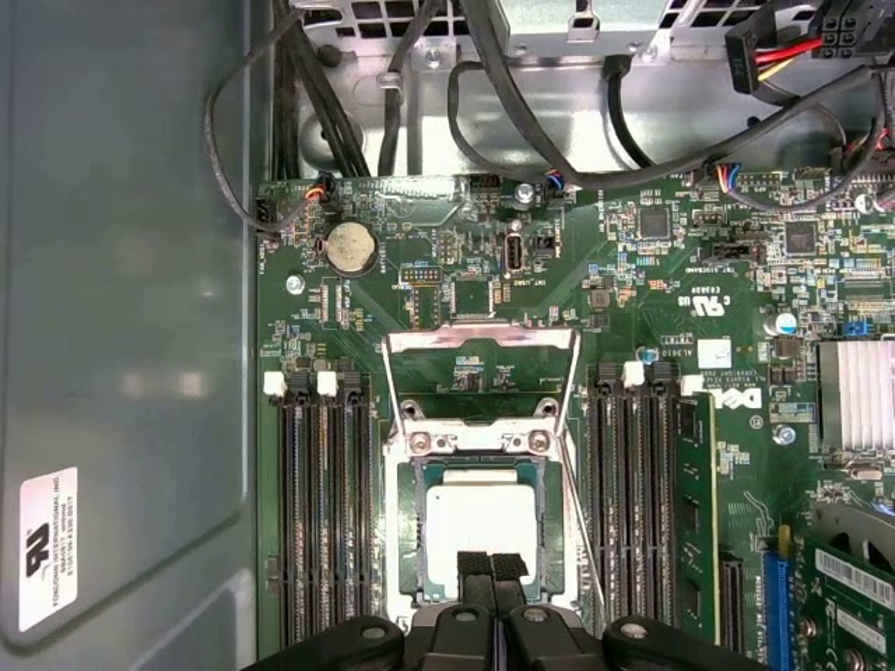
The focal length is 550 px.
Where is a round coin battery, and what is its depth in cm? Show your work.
Position in the image: (351, 249)
Edges: (331, 229), (369, 267)
Span in the image = √((369 − 331)² + (267 − 229)²) = 54 px
Real span ≈ 2.3 cm
Depth = focal length × real span ÷ span in the image = 550 × 2.3 ÷ 54 = 23.4 cm
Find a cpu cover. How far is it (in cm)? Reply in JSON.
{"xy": [480, 520], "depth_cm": 21.2}
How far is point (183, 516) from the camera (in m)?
0.17
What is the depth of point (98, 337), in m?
0.13
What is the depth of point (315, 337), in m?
0.23
